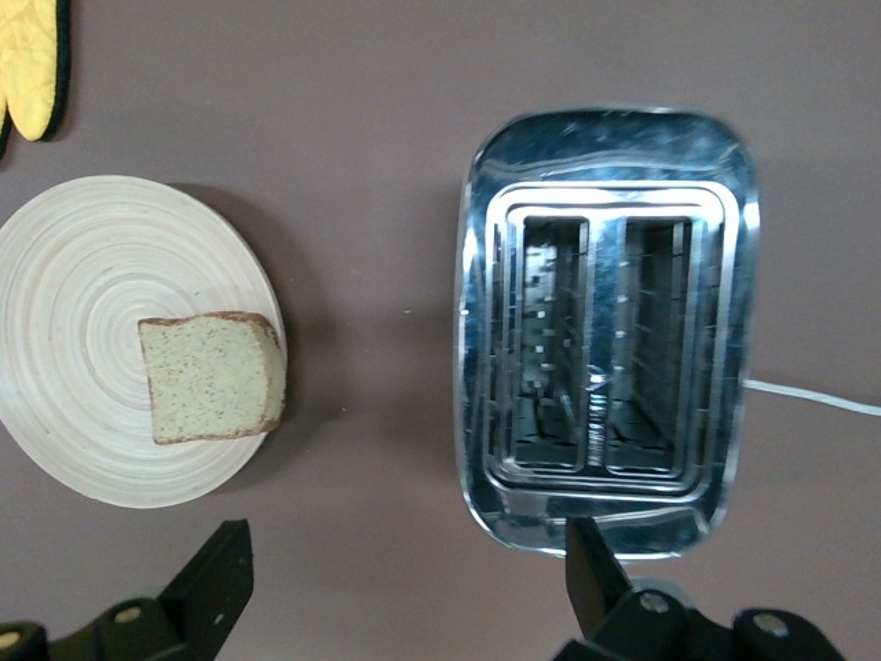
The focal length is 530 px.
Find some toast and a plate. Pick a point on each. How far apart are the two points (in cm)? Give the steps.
Toast: at (214, 375), depth ≈ 46.7 cm
Plate: at (83, 317), depth ≈ 50.4 cm
Difference across the image ≈ 15.1 cm
Depth difference = 50.4 - 46.7 = 3.7 cm
Distance = √(difference across the image² + depth difference²) = √(15.1² + 3.7²) = 15.5 cm
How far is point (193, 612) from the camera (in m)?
0.115
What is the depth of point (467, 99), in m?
0.445
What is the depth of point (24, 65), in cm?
47.1
